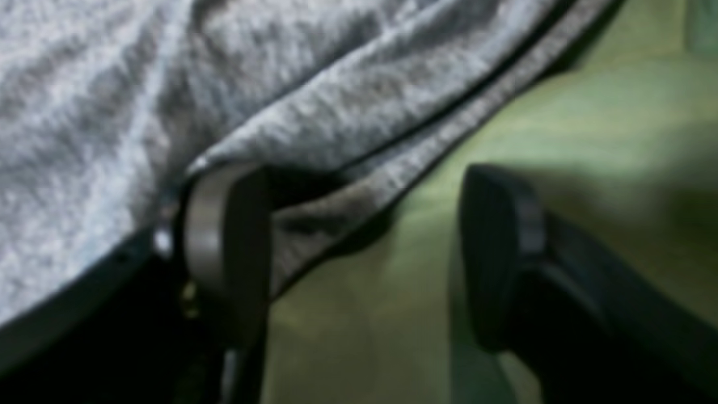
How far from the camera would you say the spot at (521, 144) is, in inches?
Approximately 4.4 in.
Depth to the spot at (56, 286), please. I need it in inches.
Approximately 5.0 in.
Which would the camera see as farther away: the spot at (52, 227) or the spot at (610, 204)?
The spot at (52, 227).
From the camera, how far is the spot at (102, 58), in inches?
Approximately 5.1 in.
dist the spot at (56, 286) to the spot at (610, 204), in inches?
Approximately 5.9 in.
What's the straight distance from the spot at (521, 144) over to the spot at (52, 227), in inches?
Approximately 5.3 in.
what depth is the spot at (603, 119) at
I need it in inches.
Approximately 4.4 in.
